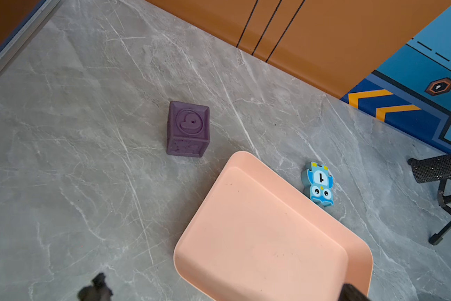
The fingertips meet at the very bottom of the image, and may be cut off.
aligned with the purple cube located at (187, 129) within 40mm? Nope.
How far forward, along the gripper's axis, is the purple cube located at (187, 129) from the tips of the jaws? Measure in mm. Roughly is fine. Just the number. 243
